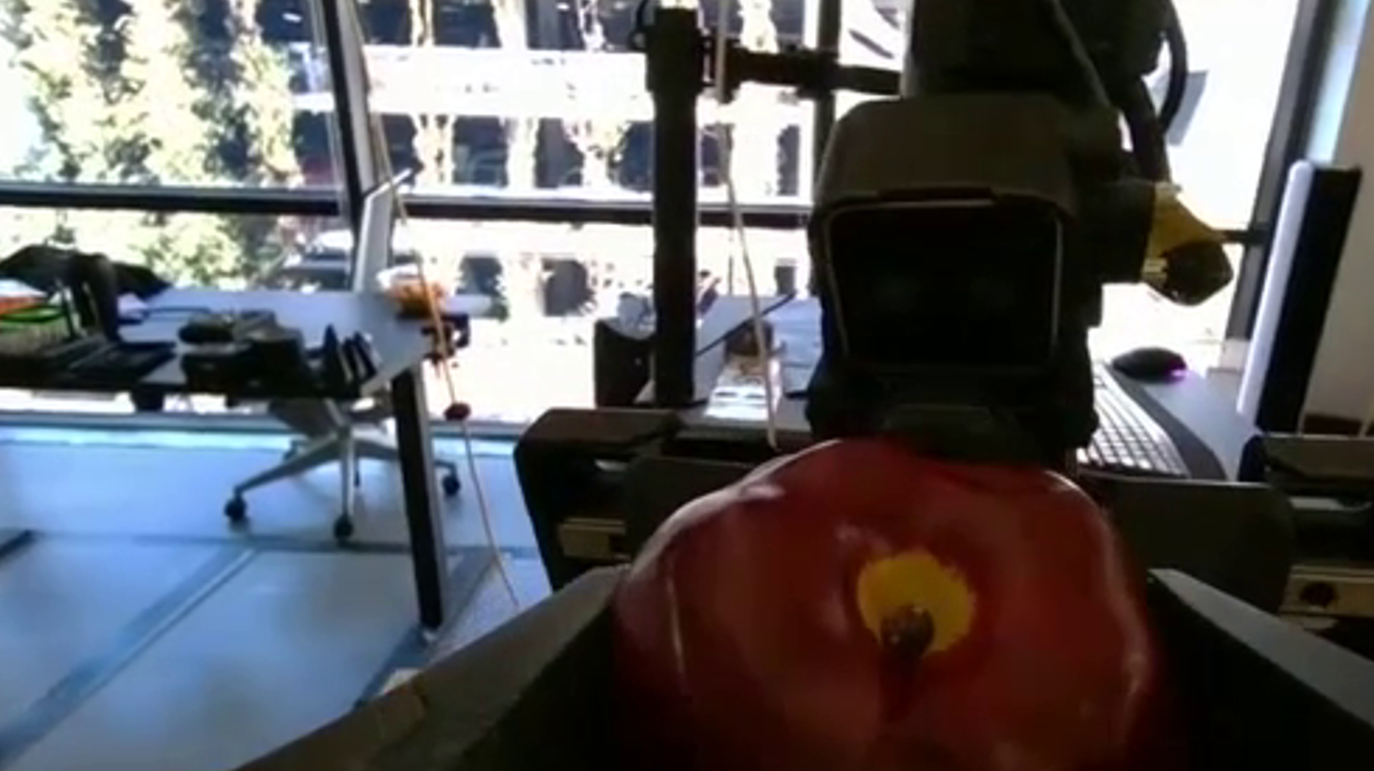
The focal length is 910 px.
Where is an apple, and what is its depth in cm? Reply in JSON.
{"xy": [904, 741], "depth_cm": 8.0}
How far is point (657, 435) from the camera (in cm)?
19.4
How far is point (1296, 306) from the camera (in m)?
2.301
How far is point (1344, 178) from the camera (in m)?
2.175
